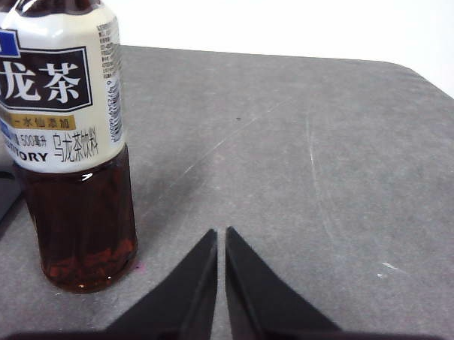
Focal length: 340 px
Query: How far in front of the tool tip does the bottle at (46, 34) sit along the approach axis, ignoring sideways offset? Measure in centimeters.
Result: About 4.5 cm.
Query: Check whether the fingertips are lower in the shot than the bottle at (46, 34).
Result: Yes.
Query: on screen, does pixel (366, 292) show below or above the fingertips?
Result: Below.
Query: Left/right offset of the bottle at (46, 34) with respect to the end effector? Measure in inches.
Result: Left 2.8 in.
